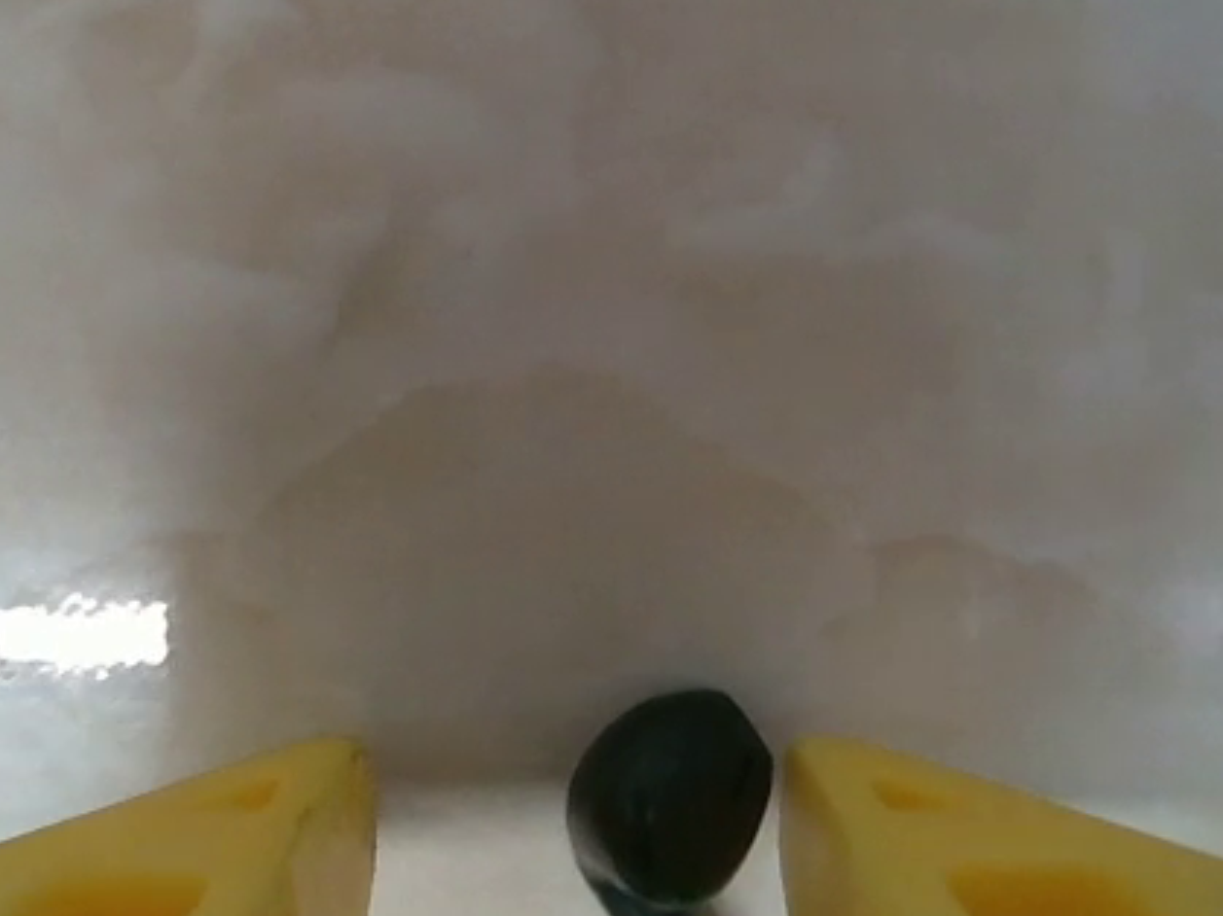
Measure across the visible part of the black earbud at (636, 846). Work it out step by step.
Actual size ≈ 1.3 cm
Edge pixels: (573, 837), (740, 863)
Apparent size = √((740 - 573)² + (863 - 837)²) = 169 px
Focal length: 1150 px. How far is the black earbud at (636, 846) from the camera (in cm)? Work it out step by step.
Depth = focal length × actual size / apparent size = 1150 × 1.3 / 169 = 8.8 cm
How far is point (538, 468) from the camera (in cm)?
8.8
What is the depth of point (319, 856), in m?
0.078
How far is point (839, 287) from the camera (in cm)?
8.5
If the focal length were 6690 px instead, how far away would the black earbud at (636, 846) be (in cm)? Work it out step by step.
Depth = focal length × actual size / apparent size = 6690 × 1.3 / 169 = 51.5 cm
